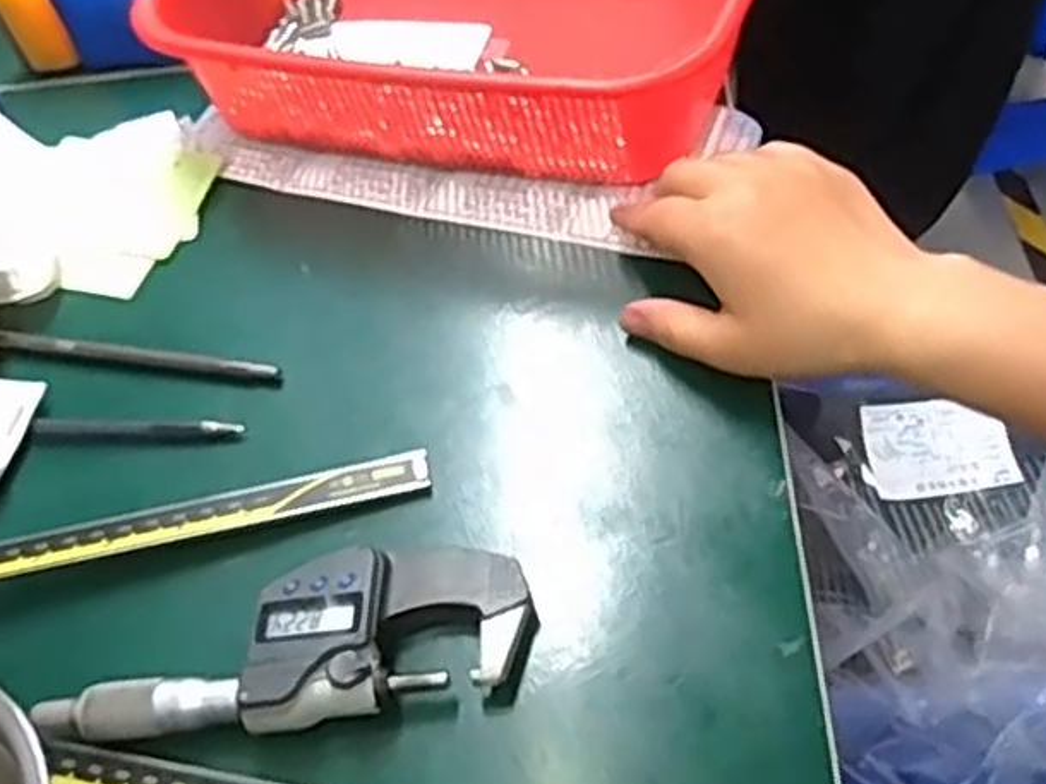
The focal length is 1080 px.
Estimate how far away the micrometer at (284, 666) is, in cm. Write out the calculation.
Opposite edges: (31, 710), (537, 616)
Physical span ≈ 17.1 cm
Span in the image = sqrt((537 - 31)^2 + (710 - 616)^2) = 515 px
Distance = focal length * physical span / span in the image = 1080 * 17.1 / 515 = 35.9 cm
